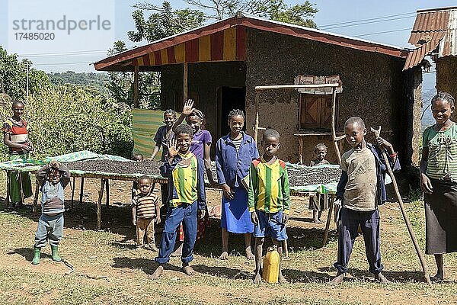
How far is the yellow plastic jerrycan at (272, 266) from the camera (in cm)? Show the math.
Endpoints: (272, 245), (270, 283)
True size ≈ 36.5 cm
Size in pixels = √((272 − 270)² + (283 − 245)²) = 38 px
Focal length ≈ 590 px
Depth = focal length × true size / size in pixels = 590 × 36.5 / 38 = 566.7 cm
